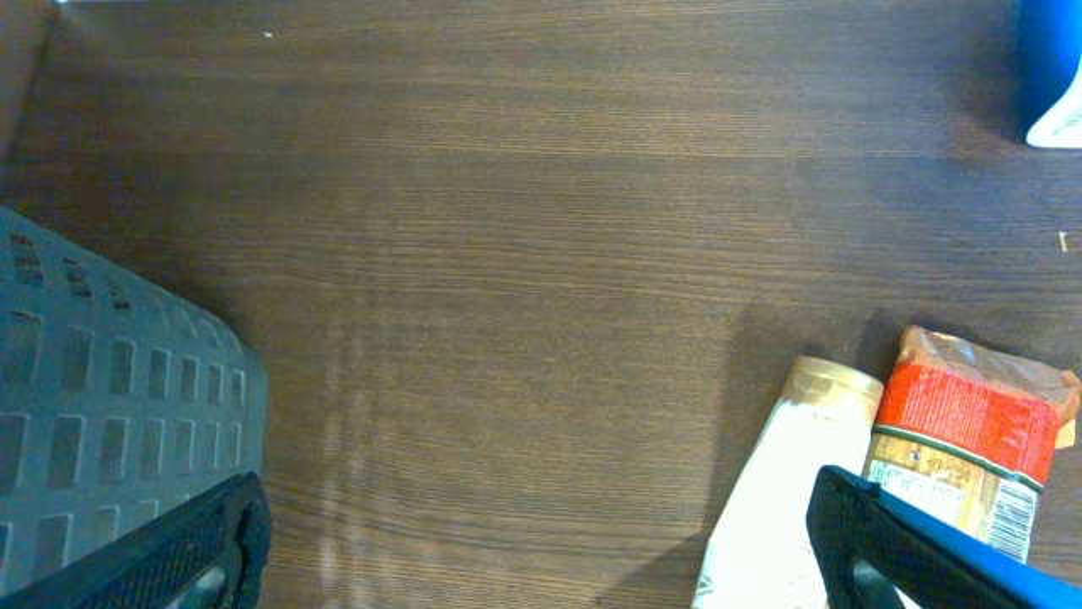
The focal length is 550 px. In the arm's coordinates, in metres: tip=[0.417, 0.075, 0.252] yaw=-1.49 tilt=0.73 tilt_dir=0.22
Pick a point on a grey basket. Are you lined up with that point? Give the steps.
Grey basket: pixel (132, 379)
Going straight down, the gripper lands at: (592, 468)
Offset right in the image ≈ -0.199 m
Offset up in the image ≈ 0.039 m
Image right, in the arm's axes = (cos(yaw), sin(yaw)) = (cos(-1.49), sin(-1.49)) = (0.081, -0.997)
Image up, in the arm's axes = (-sin(yaw), cos(yaw)) = (0.997, 0.081)
Move = offset right × image right + offset up × image up = -0.199 × (0.081, -0.997) + 0.039 × (0.997, 0.081) = (0.023, 0.202) m
New position = tip + move = (0.417, 0.075) + (0.023, 0.202) = (0.440, 0.277) m
Distance to move = √(0.023² + 0.202²) = 0.203 m
Lined up (within 0.02 m)? 0.203 ≥ 0.02, so no
